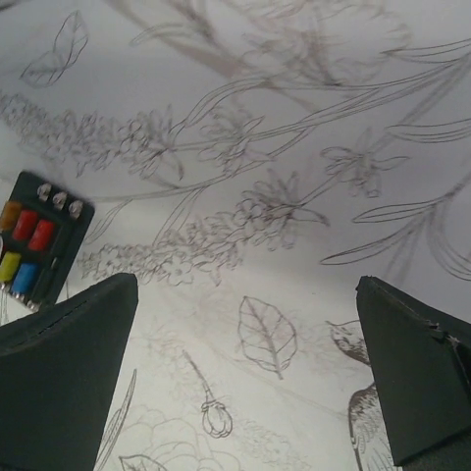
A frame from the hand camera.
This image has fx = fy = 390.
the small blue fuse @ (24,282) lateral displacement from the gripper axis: Left 0.140 m.
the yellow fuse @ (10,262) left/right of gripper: Left.
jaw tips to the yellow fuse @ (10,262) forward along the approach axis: 0.064 m.
